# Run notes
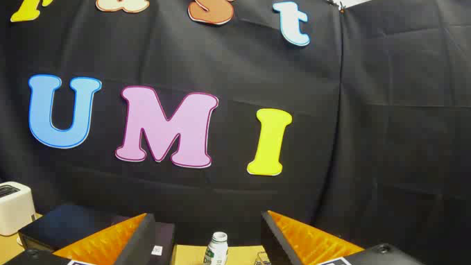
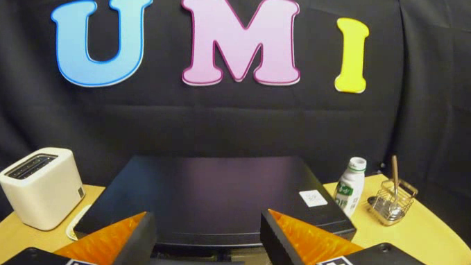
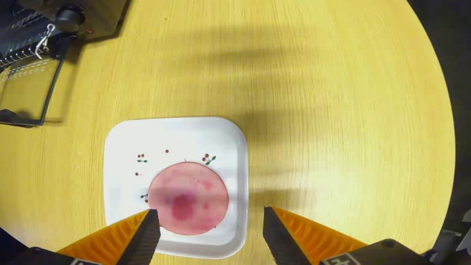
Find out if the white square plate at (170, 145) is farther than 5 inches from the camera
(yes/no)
yes
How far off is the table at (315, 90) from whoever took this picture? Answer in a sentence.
Along the camera's viewing axis, the table at (315, 90) is 8.5 inches out.
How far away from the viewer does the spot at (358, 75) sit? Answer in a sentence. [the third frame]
The spot at (358, 75) has a depth from the camera of 8.2 inches.
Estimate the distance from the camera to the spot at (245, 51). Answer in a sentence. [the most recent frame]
The estimated depth of the spot at (245, 51) from the camera is 9.2 inches.
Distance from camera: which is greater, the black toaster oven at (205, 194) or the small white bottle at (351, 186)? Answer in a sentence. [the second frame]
When the black toaster oven at (205, 194) and the small white bottle at (351, 186) are compared by camera distance, the farther is the small white bottle.
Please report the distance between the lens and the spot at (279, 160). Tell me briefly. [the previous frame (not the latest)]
The camera depth at the spot at (279, 160) is 15.8 inches.
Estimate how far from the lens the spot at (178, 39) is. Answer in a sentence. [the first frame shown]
From where the picture was taken, the spot at (178, 39) is about 30.6 inches away.
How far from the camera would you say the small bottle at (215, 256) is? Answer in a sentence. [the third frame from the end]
The camera sees the small bottle at (215, 256) at a depth of 19.5 inches.
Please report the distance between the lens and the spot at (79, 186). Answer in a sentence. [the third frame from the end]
In camera coordinates, the spot at (79, 186) has a depth of 26.9 inches.
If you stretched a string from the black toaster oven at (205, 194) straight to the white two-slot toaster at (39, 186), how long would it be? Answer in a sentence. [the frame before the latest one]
From the black toaster oven at (205, 194) to the white two-slot toaster at (39, 186) it is 13.8 inches.
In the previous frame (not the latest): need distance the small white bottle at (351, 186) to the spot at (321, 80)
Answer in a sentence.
The Euclidean distance from the small white bottle at (351, 186) to the spot at (321, 80) measures 16.6 inches.
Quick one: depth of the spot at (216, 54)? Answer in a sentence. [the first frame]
The spot at (216, 54) has a depth from the camera of 32.6 inches.
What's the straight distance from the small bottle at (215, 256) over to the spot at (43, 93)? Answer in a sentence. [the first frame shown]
A straight line from the small bottle at (215, 256) to the spot at (43, 93) would be 34.1 inches long.
